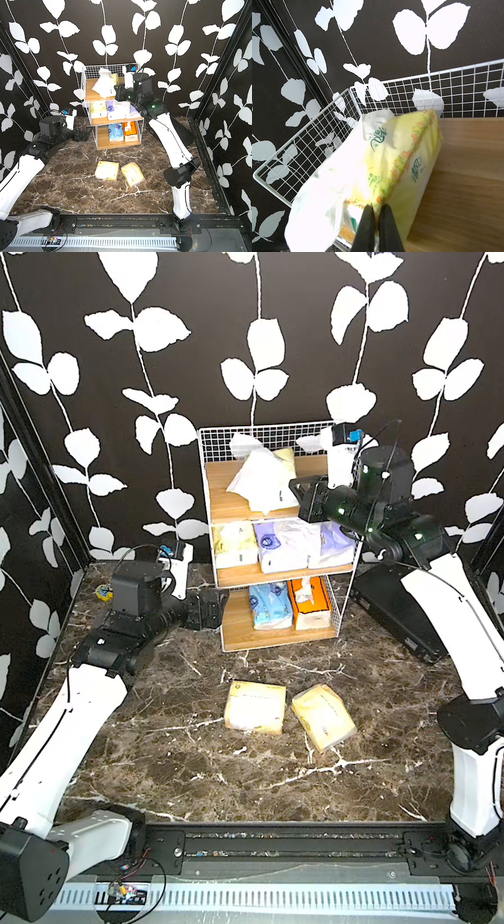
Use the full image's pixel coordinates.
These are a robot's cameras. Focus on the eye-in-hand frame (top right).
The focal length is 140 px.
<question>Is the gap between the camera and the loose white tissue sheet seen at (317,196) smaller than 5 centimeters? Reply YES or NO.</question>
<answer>NO</answer>
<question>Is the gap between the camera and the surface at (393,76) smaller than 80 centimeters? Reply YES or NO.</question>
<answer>YES</answer>
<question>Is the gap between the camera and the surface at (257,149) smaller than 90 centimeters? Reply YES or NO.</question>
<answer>YES</answer>
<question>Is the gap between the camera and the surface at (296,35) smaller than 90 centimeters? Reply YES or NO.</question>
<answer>YES</answer>
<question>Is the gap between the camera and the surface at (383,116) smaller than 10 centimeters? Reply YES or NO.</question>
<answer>NO</answer>
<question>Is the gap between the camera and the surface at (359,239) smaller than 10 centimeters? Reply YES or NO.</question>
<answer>YES</answer>
